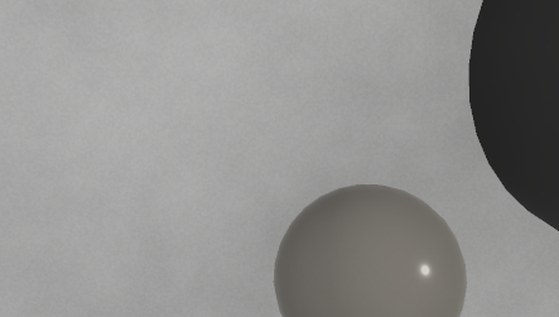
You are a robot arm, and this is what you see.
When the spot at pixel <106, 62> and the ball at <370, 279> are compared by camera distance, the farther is the spot at pixel <106, 62>.
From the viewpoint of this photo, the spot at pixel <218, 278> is 6.8 inches away.
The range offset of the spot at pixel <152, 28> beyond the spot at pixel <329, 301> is 0.9 inches.
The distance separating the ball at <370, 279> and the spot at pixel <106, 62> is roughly 3.1 inches.
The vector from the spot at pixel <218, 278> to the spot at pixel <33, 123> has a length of 2.4 inches.
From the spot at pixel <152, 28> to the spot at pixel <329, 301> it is 2.9 inches.
